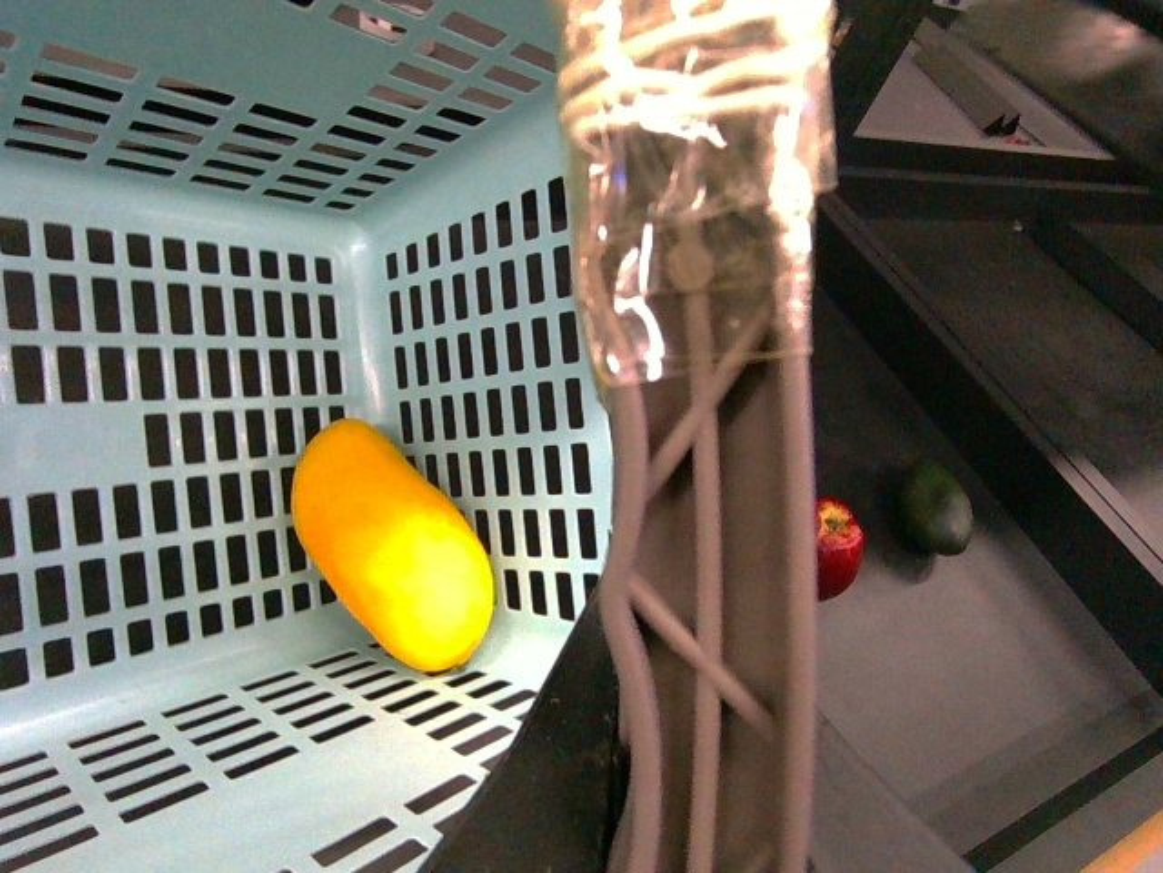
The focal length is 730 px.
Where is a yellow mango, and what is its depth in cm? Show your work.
Location: (391, 546)
Opposite edges: (300, 457), (483, 639)
Span in the image = sqrt((483 - 300)^2 + (639 - 457)^2) = 258 px
Real span: about 10.5 cm
Depth = focal length * real span / span in the image = 730 * 10.5 / 258 = 29.7 cm
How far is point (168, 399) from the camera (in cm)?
29.1
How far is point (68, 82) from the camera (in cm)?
20.5
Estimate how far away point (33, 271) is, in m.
0.25
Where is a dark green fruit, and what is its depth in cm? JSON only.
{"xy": [934, 511], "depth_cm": 69.0}
